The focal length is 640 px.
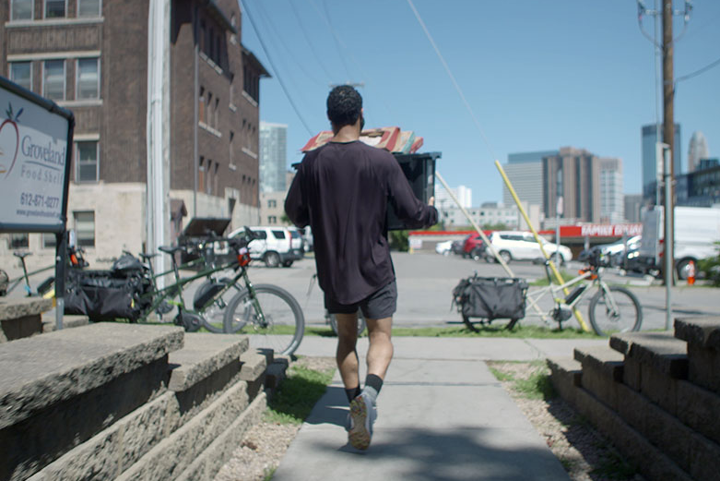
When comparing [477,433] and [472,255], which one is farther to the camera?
[472,255]

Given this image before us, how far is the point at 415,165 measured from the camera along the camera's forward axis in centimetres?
495

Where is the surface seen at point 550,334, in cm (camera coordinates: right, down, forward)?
(235, 116, 794)

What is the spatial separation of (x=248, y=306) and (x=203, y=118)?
2730cm

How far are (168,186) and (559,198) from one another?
36.2 ft

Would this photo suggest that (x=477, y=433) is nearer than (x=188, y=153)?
Yes

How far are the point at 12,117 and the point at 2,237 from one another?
21.7 m

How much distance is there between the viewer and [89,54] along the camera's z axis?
2680 cm

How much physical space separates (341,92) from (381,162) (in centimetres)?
48

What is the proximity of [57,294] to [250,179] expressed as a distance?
37.4 meters

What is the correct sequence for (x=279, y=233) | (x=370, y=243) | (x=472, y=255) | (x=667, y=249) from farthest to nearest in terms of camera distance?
(x=472, y=255), (x=279, y=233), (x=667, y=249), (x=370, y=243)

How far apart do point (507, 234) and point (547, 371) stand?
3512 centimetres

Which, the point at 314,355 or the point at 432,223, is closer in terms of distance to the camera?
the point at 432,223

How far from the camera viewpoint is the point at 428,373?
553 centimetres

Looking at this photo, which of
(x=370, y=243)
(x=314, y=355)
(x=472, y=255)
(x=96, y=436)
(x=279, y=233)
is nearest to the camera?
(x=96, y=436)

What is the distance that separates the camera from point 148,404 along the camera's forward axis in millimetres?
2543

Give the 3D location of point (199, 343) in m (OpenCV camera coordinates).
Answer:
(-0.91, 0.58, 3.65)

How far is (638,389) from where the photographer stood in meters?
3.23

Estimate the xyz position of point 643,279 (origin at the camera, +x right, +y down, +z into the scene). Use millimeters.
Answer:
(10488, 1430, 23786)

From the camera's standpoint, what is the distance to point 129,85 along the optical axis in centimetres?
2679

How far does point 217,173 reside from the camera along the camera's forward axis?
34.0m

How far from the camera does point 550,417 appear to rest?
4.28 metres

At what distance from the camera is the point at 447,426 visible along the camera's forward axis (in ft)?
13.0
